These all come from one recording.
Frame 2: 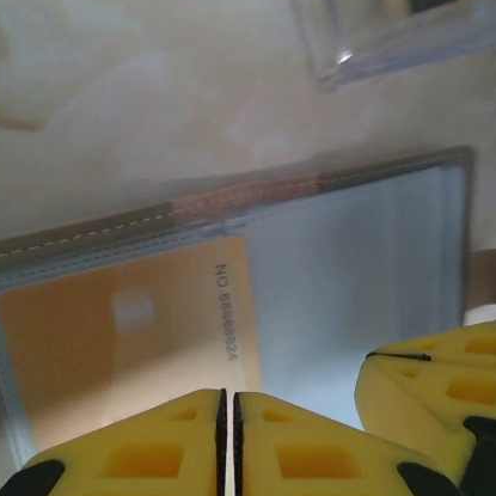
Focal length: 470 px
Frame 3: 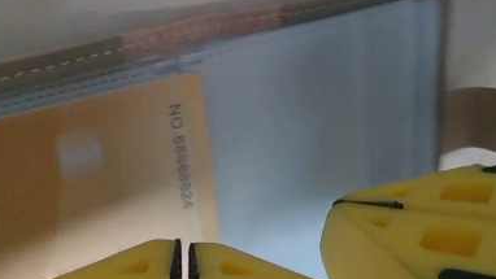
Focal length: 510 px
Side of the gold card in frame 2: left.
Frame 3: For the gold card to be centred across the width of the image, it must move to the right.
